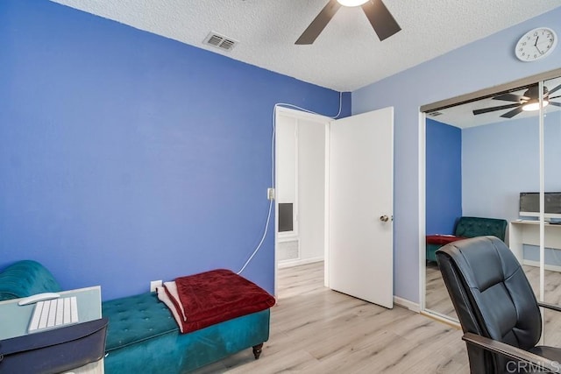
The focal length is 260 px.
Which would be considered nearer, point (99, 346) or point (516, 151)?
point (99, 346)

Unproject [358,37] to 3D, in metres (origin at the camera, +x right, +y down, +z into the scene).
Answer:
(0.68, -1.31, 2.30)

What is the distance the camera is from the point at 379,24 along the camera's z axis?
5.48 ft

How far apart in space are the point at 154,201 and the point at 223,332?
121 centimetres

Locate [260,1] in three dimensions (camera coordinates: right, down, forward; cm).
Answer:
(-14, -131, 186)

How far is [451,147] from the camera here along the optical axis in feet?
9.45

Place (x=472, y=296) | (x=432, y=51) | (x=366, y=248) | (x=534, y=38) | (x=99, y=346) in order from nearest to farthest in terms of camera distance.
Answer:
1. (x=99, y=346)
2. (x=472, y=296)
3. (x=534, y=38)
4. (x=432, y=51)
5. (x=366, y=248)

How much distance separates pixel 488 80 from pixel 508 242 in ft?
4.78

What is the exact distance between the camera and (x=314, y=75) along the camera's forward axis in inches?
121

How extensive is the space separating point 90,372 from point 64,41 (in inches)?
87.4

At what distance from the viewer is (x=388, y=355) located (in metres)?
2.01

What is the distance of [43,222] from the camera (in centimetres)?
184

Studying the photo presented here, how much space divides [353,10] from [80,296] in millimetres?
2468

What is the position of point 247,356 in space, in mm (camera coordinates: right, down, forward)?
(-251, 1298, 2012)

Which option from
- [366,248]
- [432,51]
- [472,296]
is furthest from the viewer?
[366,248]

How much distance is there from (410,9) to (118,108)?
2366mm

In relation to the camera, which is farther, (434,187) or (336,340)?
(434,187)

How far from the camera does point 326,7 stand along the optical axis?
61.4 inches

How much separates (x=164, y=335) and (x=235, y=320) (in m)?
0.47

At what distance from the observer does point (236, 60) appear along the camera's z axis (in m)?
2.71

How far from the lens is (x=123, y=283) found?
2.11 m

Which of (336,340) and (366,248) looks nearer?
(336,340)

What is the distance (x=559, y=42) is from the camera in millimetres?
1959
